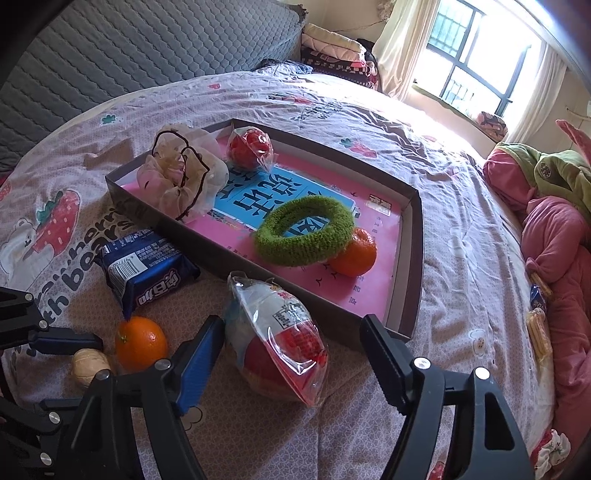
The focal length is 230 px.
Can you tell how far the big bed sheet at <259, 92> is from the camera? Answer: 457 mm
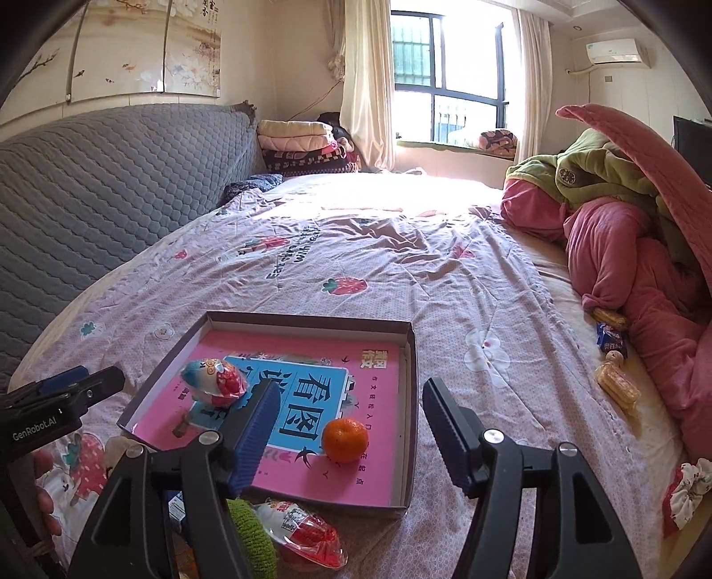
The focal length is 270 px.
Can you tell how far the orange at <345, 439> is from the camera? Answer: 200 mm
